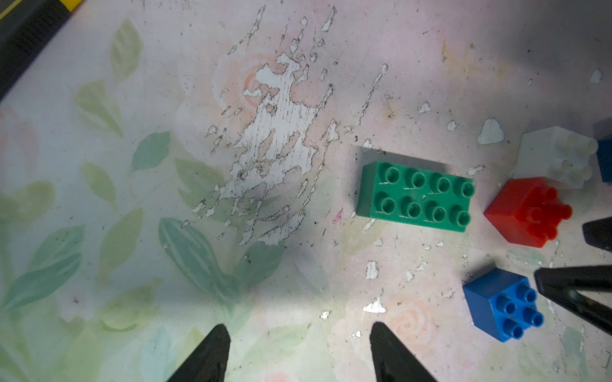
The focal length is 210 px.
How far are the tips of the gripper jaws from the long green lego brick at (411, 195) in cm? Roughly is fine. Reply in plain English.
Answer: 9 centimeters in a straight line.
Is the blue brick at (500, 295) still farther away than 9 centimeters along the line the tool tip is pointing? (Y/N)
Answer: N.
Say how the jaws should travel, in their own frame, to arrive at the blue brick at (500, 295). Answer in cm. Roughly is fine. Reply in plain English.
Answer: It's 13 centimeters to the right, 2 centimeters down and 4 centimeters forward in the gripper's frame.
